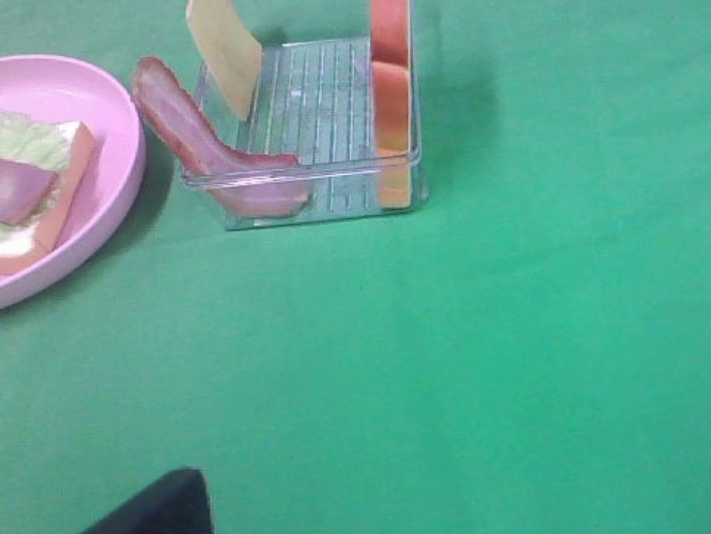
<question>Packing a shelf left to right in the order shown in the photo, does the bread slice @ [30, 241] go in before or after the bacon strip @ [169, 109]?</question>
<answer>Before</answer>
<question>With x set to the bacon strip @ [169, 109]'s center column, would img[:, :x] contain the bread slice @ [30, 241]'s center?</question>
<answer>Yes</answer>
<question>In image coordinates where y increases downward, which object has the bigger y value: the bread slice @ [30, 241] or the bacon strip @ [169, 109]?</question>
<answer>The bread slice</answer>
